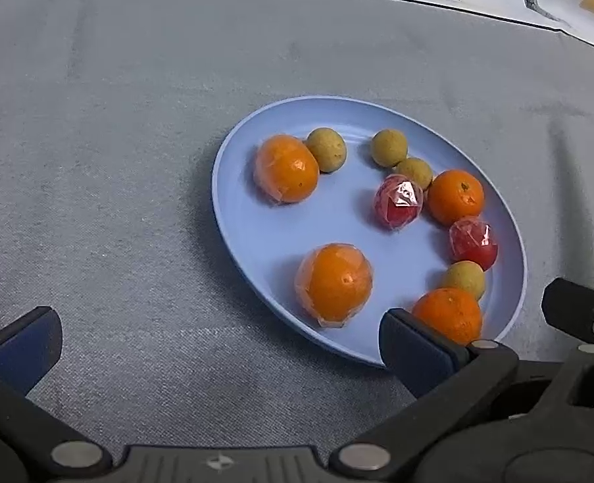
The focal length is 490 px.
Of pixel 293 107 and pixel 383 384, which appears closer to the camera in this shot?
pixel 383 384

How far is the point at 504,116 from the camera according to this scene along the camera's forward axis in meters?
0.440

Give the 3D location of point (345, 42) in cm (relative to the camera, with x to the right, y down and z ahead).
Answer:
(5.0, -18.7, 43.9)

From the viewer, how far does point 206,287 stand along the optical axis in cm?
24.4

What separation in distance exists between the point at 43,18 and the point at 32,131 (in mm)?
148

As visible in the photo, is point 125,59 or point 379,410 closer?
point 379,410

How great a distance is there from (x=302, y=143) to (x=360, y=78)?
0.152 metres

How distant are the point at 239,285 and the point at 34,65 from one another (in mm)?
226

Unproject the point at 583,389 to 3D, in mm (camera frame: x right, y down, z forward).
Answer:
(60, 31, 86)

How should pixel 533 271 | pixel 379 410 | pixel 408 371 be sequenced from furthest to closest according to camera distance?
pixel 533 271 > pixel 379 410 > pixel 408 371

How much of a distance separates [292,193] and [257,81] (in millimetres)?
130

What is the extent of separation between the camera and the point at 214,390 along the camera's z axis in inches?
8.40

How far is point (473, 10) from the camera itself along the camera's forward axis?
0.595 metres

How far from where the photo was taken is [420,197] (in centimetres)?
29.5

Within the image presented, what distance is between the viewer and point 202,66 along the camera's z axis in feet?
1.172

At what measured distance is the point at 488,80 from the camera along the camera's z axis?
47.4 centimetres

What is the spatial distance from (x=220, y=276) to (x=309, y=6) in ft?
1.127

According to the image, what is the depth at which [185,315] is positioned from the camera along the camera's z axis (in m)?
0.231

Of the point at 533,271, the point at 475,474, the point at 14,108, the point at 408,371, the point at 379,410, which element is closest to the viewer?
the point at 475,474

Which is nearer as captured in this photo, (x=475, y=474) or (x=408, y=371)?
(x=475, y=474)

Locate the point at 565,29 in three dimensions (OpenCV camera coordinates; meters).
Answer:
(0.473, -0.340, 0.692)

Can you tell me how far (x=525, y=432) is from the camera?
0.068 metres
